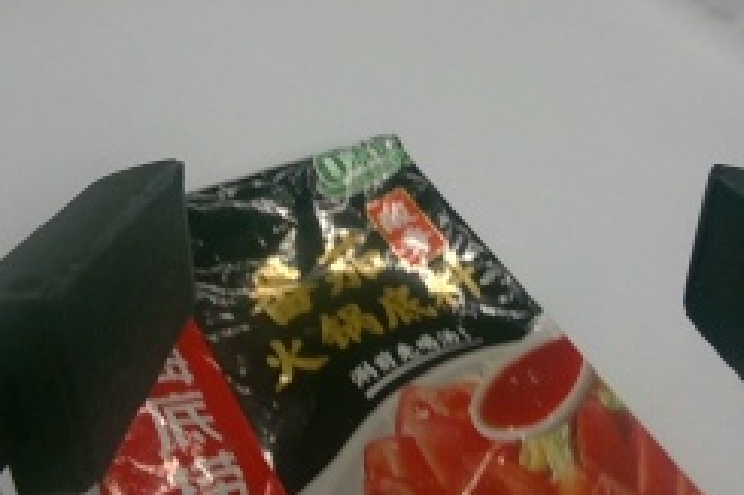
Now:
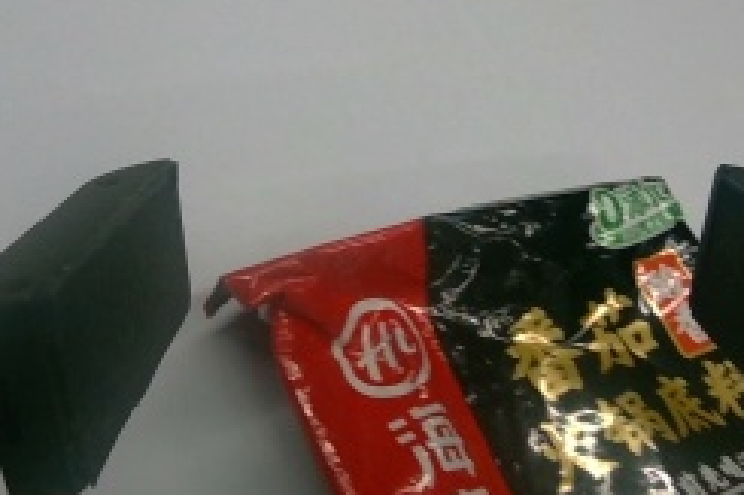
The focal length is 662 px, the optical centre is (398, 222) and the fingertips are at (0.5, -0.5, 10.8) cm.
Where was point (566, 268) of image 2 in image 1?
[298, 221]
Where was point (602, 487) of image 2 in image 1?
[311, 377]
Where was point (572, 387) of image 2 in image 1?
[301, 311]
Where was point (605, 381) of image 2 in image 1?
[333, 301]
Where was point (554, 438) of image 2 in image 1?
[280, 352]
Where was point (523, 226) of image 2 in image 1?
[250, 196]
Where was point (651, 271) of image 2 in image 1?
[382, 209]
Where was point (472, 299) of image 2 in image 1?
[208, 261]
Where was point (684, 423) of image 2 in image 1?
[396, 318]
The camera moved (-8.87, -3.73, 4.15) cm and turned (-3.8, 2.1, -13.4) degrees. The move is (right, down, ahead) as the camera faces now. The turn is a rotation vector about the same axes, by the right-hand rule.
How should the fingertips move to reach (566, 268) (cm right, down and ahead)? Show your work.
Same point in image 1: (298, 221)
Lens distortion: small
Without the rotation = (298, 221) rotated by (3.8, -2.1, 13.4) degrees = (281, 151)
Parallax in x = 281 - 566 = -285 px
Pixels from centre = 281 - 398 = -117 px
Depth = (focal length × move right - pixels from centre × move ahead) / parallax = (662 × (-8.87) - (-117) × 4.15) / (-285) = (-5871.94 - (-485.55)) / (-285) = -5386.39 / (-285) = 18.9 cm
Right of the camera = (x - centre x) × depth / focal length = (566 - 398) × 18.9 / 662 = 4.8 cm
Down from the camera = (y - centre y) × depth / focal length = (268 - 222) × 18.9 / 662 = 1.3 cm
Offset = (right, down, depth) - fingertips = (4.8, 1.3, 18.9) - (0.5, -0.5, 10.8) = (4.3, 1.8, 8.1) cm
Is that point where the fingertips would close? no
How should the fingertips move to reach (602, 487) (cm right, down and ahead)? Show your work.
Same point in image 1: (311, 377)
Lens distortion: small
Without the rotation = (311, 377) rotated by (3.8, -2.1, 13.4) degrees = (259, 306)
Parallax in x = 259 - 602 = -343 px
Pixels from centre = 259 - 398 = -139 px
Depth = (focal length × move right - pixels from centre × move ahead) / parallax = (662 × (-8.87) - (-139) × 4.15) / (-343) = (-5871.94 - (-576.85)) / (-343) = -5295.09 / (-343) = 15.4 cm
Right of the camera = (x - centre x) × depth / focal length = (602 - 398) × 15.4 / 662 = 4.7 cm
Down from the camera = (y - centre y) × depth / focal length = (487 - 222) × 15.4 / 662 = 6.2 cm
Offset = (right, down, depth) - fingertips = (4.7, 6.2, 15.4) - (0.5, -0.5, 10.8) = (4.2, 6.7, 4.6) cm
Is that point where the fingertips would close? no
